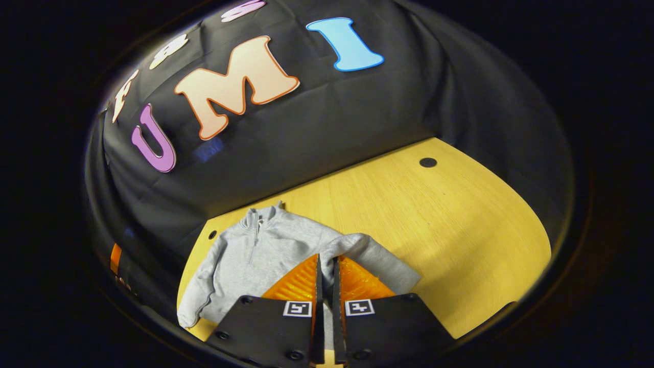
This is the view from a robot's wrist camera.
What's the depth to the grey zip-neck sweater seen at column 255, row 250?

385 millimetres

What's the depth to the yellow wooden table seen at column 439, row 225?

273 millimetres

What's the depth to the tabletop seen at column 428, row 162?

440 millimetres

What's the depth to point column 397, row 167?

480 millimetres

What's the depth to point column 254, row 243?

415 millimetres

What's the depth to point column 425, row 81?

390 millimetres

